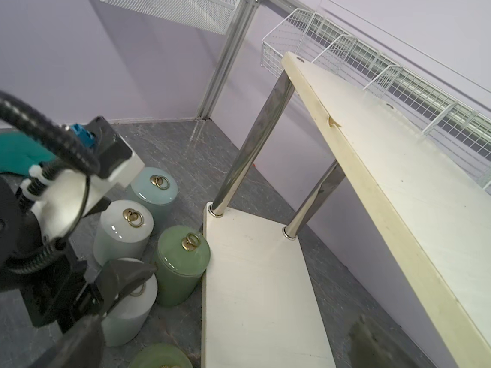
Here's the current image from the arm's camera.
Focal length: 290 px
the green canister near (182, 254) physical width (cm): 7
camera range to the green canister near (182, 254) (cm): 40
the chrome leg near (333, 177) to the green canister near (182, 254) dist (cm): 29
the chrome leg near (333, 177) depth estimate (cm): 50
